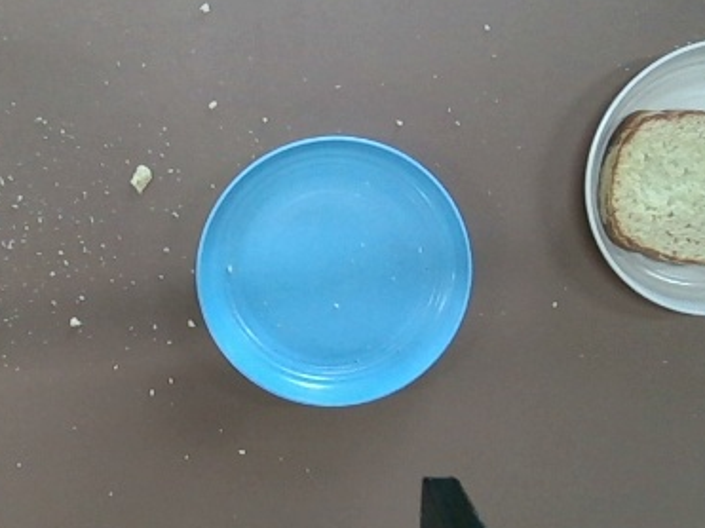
Q: Will the fingertips stop short of the blue plate at pixel (333, 259) if the gripper is pushed forward 20 centimeters? Reply YES or NO.
A: YES
Q: Will a move to the left bring the gripper farther from the blue plate at pixel (333, 259)? Reply YES or NO.
A: YES
